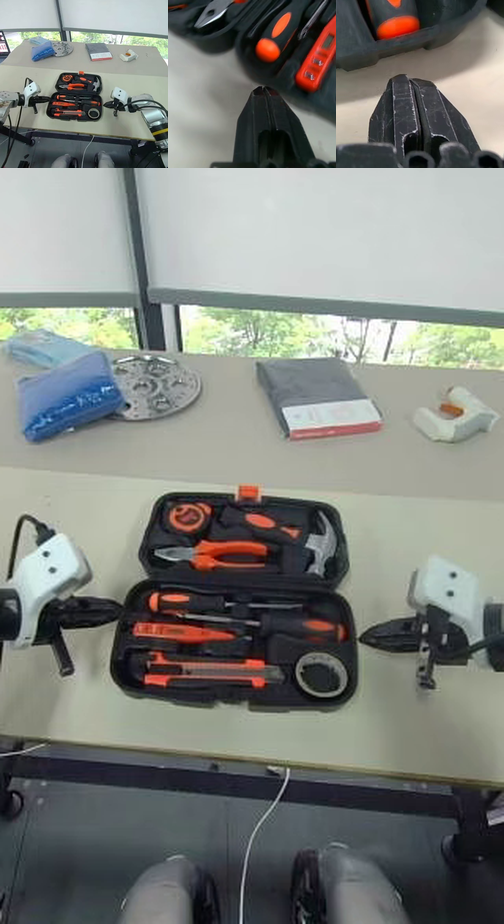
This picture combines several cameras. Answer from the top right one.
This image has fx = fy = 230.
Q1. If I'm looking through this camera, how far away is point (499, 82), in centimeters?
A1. Looks like 13.6 cm.

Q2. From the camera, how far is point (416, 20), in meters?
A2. The camera is 0.117 m from point (416, 20).

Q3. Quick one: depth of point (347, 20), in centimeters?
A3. That's 10.9 cm.

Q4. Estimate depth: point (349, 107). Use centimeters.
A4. Close to 11.8 cm.

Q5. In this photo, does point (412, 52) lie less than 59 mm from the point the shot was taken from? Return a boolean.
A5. False

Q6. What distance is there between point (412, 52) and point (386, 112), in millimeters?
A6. 67 mm

